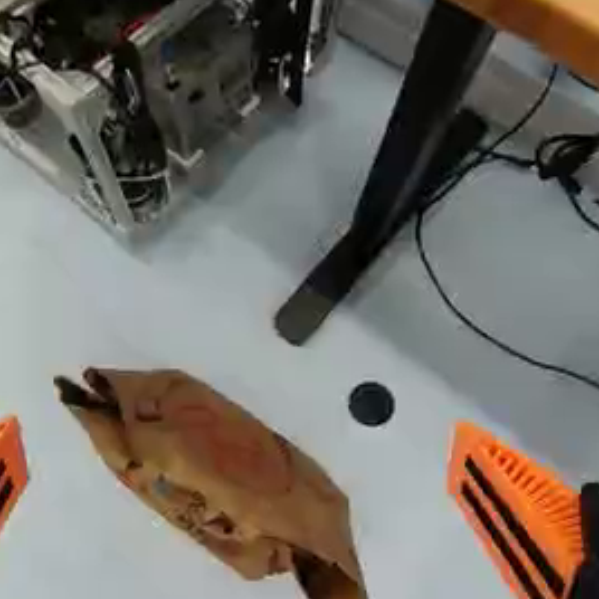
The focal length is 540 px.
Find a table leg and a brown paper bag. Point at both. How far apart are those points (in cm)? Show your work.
Table leg: pixel (430, 135), depth ≈ 62.1 cm
Brown paper bag: pixel (215, 470), depth ≈ 57.5 cm
Offset in the image plane ≈ 45.0 cm
Depth offset = 62.1 - 57.5 = 4.6 cm
Distance = √(offset in the image plane² + depth offset²) = √(45.0² + 4.6²) = 45.2 cm
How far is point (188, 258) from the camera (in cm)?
95.0
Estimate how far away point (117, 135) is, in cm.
73.4
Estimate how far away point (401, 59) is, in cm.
107.2
